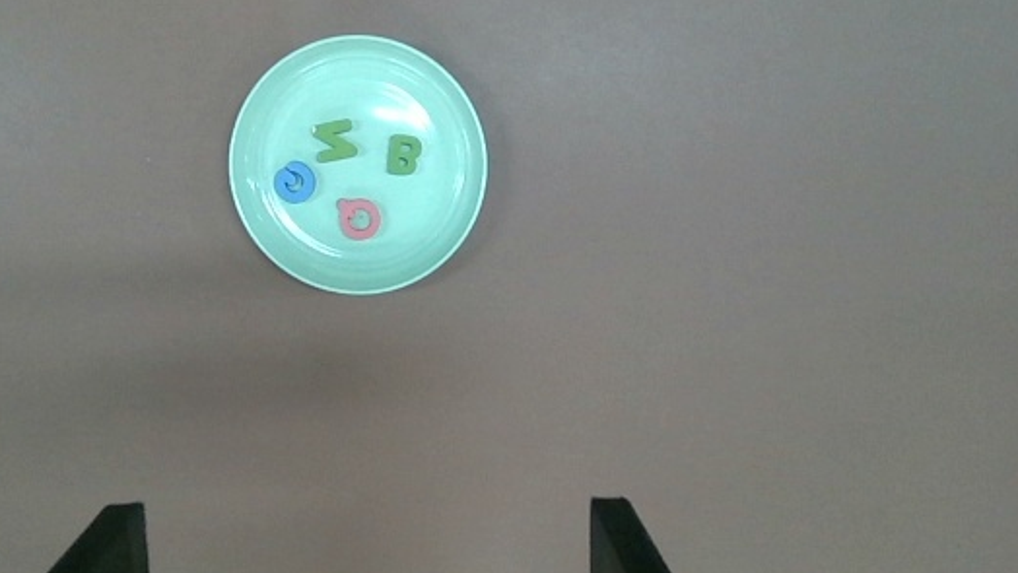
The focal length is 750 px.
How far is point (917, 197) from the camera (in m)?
0.593
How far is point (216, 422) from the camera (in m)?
0.631
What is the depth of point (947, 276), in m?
0.600
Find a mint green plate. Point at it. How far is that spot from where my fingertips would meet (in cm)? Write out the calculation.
Where the fingertips would meet: pixel (368, 513), depth ≈ 16.4 cm
Mint green plate: pixel (259, 101), depth ≈ 57.4 cm
Ahead = object depth - fingertip depth = 57.4 - 16.4 = 41.0 cm
Right of the fingertips ≈ -11.1 cm
Down from the fingertips ≈ -16.5 cm
Distance = sqrt(ahead^2 + right^2 + down^2) = sqrt(41.0^2 + (-11.1)^2 + (-16.5)^2) = 45.6 cm
